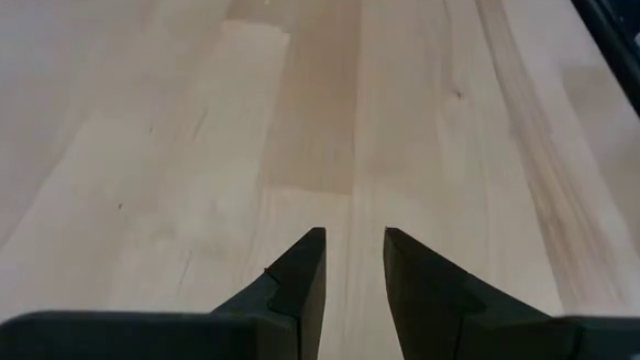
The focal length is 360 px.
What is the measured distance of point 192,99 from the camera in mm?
206

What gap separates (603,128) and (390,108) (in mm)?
141

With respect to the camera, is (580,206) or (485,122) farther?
(485,122)

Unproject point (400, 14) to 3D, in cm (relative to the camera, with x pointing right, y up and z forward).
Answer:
(6.4, 13.0, 28.2)

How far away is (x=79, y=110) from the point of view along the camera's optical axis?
7.57 inches

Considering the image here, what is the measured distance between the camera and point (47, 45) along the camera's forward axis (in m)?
0.22

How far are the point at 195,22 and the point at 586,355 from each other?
273mm

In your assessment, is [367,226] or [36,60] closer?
[367,226]

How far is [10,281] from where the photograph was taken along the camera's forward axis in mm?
138

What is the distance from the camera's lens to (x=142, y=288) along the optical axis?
0.14 metres

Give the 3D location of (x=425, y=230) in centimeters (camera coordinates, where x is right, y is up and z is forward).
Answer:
(5.1, -2.5, 17.2)

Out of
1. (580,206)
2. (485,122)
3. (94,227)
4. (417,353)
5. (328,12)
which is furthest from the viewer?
(328,12)

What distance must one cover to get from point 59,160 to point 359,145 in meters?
0.15

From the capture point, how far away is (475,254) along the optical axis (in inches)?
6.59

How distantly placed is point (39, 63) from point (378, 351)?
0.801ft

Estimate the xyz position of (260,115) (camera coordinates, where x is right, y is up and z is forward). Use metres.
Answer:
(-0.034, 0.037, 0.204)

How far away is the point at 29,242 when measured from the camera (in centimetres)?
14.8

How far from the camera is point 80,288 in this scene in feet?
0.46

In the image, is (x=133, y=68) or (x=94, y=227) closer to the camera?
(x=94, y=227)

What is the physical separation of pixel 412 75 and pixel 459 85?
3.2cm

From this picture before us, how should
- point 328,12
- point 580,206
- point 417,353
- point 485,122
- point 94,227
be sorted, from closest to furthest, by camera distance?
point 417,353
point 94,227
point 580,206
point 485,122
point 328,12

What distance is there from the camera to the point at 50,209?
15.8 cm

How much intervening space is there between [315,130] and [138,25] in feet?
0.48
